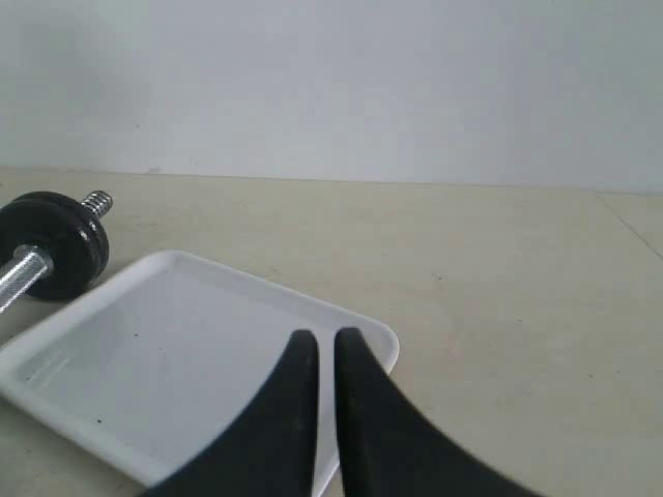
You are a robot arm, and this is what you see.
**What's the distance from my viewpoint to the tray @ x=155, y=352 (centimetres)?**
38.7

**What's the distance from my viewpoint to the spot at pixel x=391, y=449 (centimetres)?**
7.0

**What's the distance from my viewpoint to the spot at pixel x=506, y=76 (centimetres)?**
60.5

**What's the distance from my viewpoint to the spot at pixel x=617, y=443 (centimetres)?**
32.9

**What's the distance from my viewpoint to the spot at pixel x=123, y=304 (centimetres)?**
43.6

